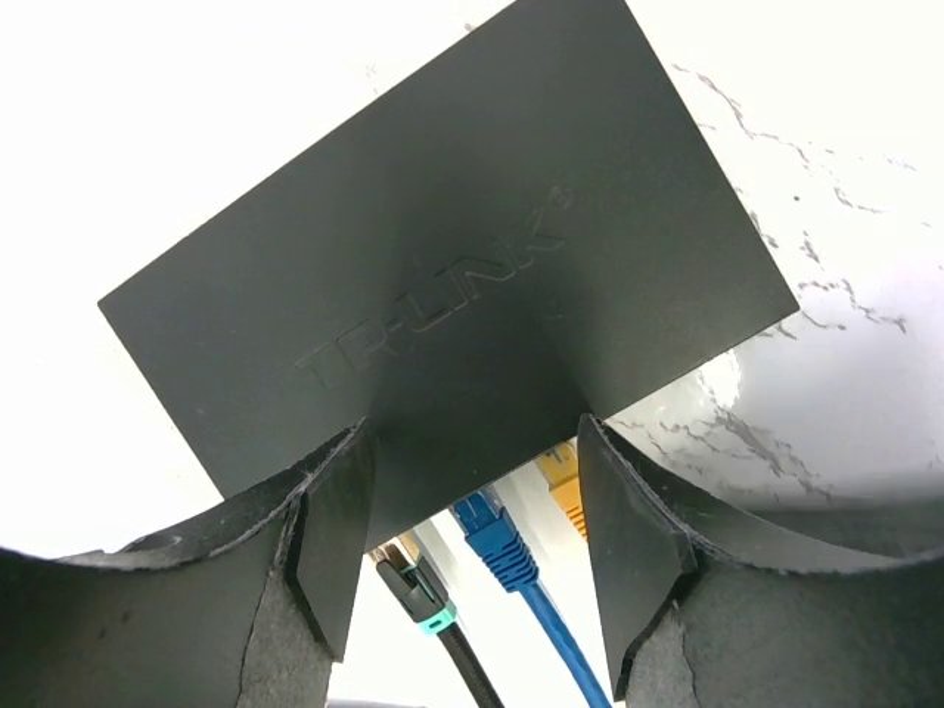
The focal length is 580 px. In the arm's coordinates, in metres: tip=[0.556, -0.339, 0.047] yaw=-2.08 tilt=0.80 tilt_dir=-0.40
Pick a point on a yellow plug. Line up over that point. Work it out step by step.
Yellow plug: at (558, 463)
Where the gripper would land: (475, 425)
Error right in the picture ≈ 0.022 m
Error up in the picture ≈ -0.014 m
Picture right, in the arm's axes = (cos(yaw), sin(yaw)) = (cos(-2.08), sin(-2.08)) = (-0.487, -0.873)
Picture up, in the arm's axes = (-sin(yaw), cos(yaw)) = (0.873, -0.487)
Move = error right × picture right + error up × picture up = 0.022 × (-0.487, -0.873) + (-0.014) × (0.873, -0.487) = (-0.023, -0.012) m
Target = tip + move = (0.556, -0.339) + (-0.023, -0.012) = (0.533, -0.351) m
Length of the move = √((-0.023)² + (-0.012)²) = 0.026 m
Already lined up (within 0.02 m)? 0.026 ≥ 0.02, so no
